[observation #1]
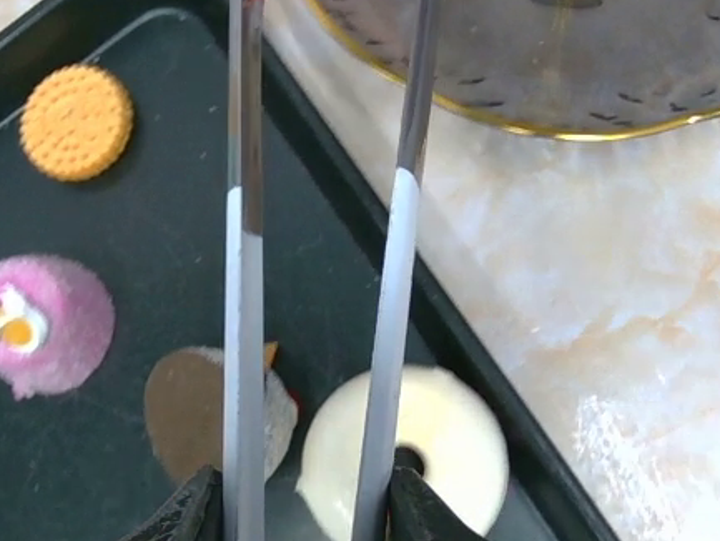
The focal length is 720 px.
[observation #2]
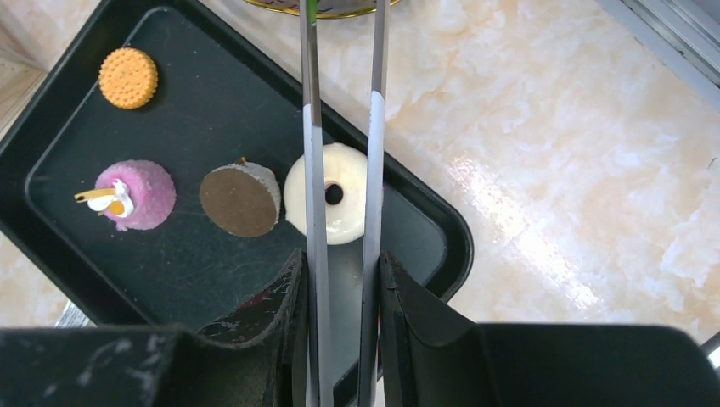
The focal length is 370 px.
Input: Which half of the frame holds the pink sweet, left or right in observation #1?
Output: left
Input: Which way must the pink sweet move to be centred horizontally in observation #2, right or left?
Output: right
